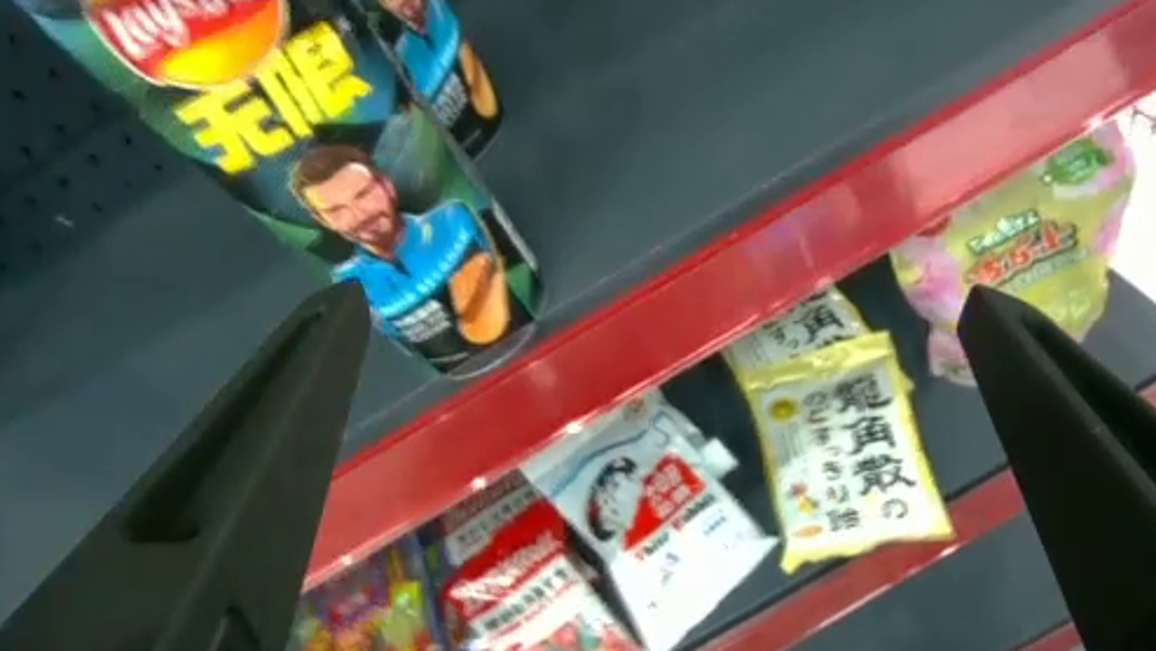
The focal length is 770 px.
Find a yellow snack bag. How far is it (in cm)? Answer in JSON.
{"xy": [855, 492], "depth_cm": 62.2}
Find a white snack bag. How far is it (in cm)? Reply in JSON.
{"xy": [630, 485], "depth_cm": 67.2}
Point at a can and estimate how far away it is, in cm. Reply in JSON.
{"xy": [195, 3], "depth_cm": 18.0}
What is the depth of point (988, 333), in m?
0.115
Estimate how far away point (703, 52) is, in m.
0.357
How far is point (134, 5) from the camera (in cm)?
17.6
